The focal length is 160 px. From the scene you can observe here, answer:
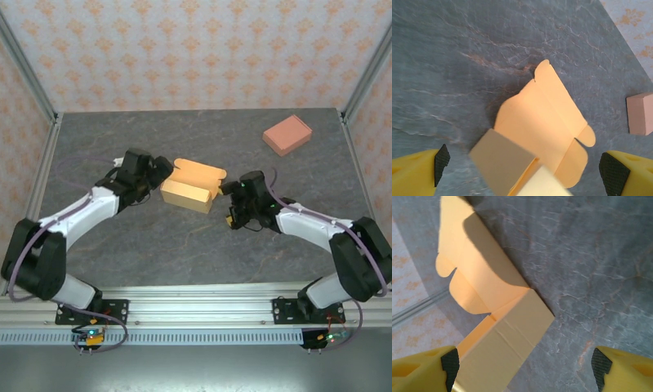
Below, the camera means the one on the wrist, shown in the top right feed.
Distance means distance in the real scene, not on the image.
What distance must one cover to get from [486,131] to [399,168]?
0.447ft

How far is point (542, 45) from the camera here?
10.63 inches

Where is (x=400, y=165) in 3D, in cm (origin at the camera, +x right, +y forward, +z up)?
(-5.4, 7.1, -3.0)

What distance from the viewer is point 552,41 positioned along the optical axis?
0.932 ft

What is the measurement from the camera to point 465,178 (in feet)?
0.62

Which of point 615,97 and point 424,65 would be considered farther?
point 615,97

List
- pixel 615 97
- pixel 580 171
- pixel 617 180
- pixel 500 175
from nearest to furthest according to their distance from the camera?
1. pixel 617 180
2. pixel 500 175
3. pixel 580 171
4. pixel 615 97

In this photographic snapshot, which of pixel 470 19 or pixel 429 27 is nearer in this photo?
pixel 429 27

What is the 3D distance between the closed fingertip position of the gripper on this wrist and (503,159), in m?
0.05

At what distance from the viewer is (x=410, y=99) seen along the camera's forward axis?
16.0 cm

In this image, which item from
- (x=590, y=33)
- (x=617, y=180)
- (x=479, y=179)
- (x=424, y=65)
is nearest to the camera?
(x=617, y=180)

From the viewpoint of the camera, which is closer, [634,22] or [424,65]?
[424,65]

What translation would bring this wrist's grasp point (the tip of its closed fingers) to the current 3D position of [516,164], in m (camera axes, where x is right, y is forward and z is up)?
(-0.004, 0.030, -0.016)

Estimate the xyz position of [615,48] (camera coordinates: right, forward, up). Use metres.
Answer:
(0.258, 0.430, 0.134)

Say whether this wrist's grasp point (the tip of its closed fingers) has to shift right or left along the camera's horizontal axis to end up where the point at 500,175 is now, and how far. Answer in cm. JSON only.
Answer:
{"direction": "left", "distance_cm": 1.8}

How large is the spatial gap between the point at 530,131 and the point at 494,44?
0.14 meters

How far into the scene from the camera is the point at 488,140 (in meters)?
0.18

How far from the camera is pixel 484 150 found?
16.9 centimetres

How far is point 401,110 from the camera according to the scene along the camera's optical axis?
0.510ft

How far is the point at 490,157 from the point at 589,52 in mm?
311

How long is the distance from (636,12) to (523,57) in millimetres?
350

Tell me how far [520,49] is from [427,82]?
0.14m

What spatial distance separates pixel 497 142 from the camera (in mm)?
164

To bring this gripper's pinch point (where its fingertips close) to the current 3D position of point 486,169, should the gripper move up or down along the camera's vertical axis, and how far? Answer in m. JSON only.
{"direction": "down", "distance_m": 0.029}

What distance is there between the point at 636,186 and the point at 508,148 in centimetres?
9.8

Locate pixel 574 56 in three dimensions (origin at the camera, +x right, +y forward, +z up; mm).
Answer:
(109, 321, 85)

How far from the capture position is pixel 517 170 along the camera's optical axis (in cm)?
11.9
